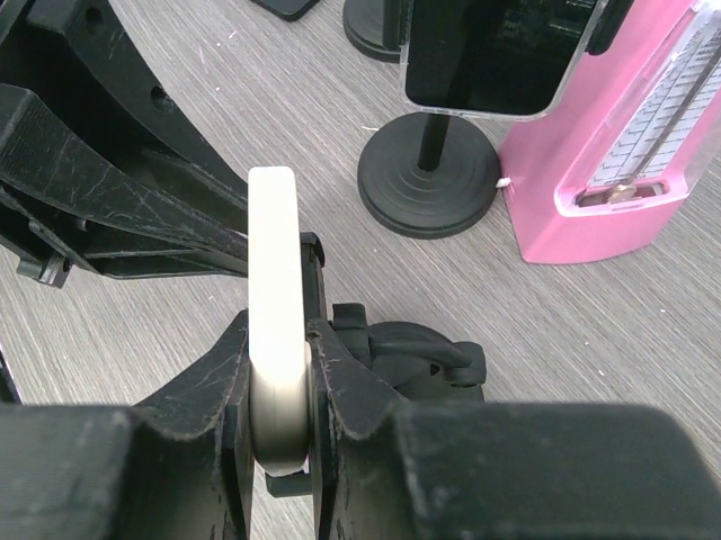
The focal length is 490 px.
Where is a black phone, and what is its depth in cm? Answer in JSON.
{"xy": [496, 50], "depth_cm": 21.2}
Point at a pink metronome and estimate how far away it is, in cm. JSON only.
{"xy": [605, 162], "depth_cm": 28.5}
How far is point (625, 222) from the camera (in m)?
0.32
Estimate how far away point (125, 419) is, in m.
0.04
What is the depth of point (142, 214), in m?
0.16
